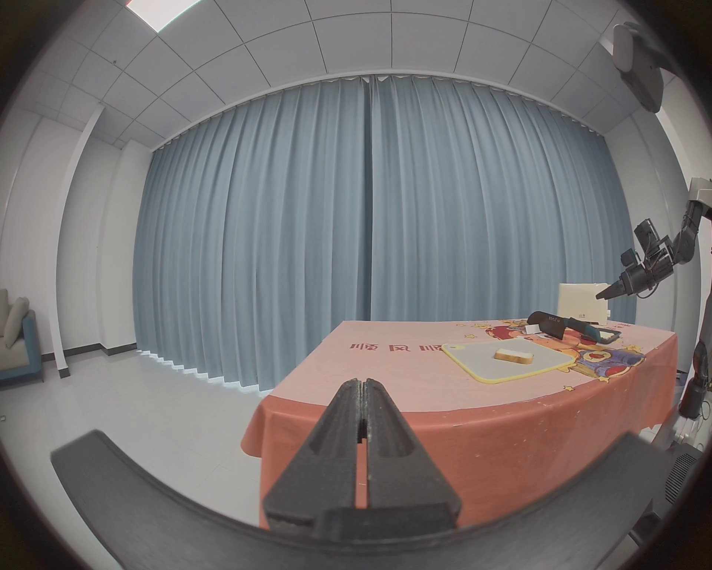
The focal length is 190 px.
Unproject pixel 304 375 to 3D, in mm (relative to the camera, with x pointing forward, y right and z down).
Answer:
(298, -84, 153)

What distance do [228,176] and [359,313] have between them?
5.303ft

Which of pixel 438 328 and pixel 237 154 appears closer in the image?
pixel 438 328

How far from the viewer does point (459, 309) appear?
1.194 m

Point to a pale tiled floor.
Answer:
(148, 416)

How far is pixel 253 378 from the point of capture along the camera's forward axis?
136.0cm

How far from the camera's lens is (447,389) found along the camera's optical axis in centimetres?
24.5

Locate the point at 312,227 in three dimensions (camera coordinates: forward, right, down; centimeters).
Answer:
(130.8, -30.2, -39.2)

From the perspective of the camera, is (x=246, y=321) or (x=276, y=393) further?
(x=246, y=321)

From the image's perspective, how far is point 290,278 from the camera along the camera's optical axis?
135.3 centimetres

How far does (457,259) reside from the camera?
1204 mm

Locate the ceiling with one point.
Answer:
(356, 45)

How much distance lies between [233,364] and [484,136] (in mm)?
2822

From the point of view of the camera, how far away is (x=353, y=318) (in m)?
1.232

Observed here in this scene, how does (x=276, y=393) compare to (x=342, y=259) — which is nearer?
(x=276, y=393)

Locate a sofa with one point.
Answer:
(13, 349)

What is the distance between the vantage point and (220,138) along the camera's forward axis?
1.426 m

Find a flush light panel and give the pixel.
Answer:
(159, 9)

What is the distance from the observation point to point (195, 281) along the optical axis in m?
1.412

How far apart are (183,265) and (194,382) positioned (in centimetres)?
105.7

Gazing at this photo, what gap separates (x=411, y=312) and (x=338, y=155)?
1243mm
